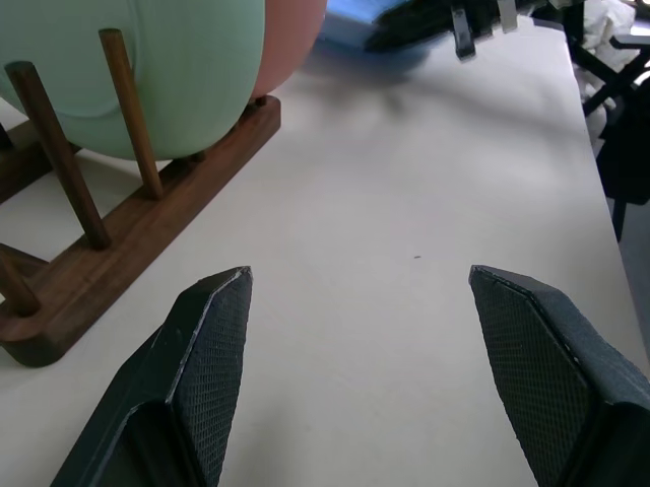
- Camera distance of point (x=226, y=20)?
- 14.5 centimetres.
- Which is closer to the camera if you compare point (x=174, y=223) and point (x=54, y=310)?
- Point (x=54, y=310).
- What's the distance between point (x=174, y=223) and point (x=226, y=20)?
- 9.5 centimetres.
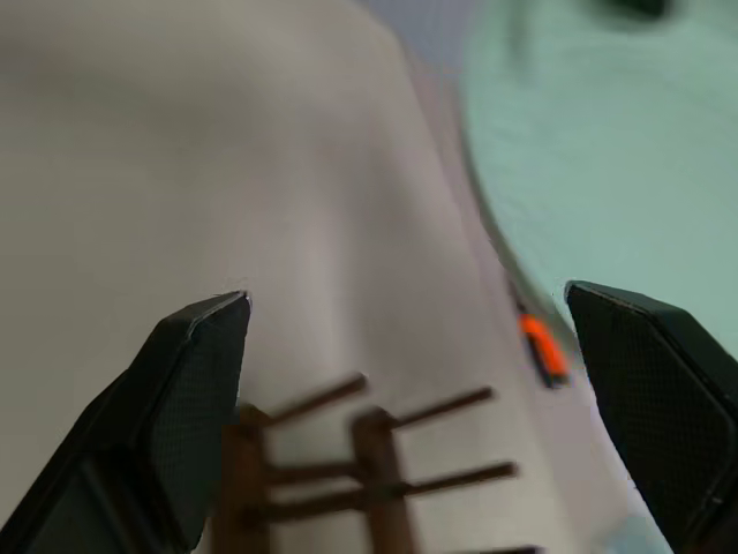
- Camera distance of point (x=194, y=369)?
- 7.2 centimetres.
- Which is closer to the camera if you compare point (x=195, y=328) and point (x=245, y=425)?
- Point (x=195, y=328).
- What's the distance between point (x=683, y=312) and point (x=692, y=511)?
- 3.1 centimetres.
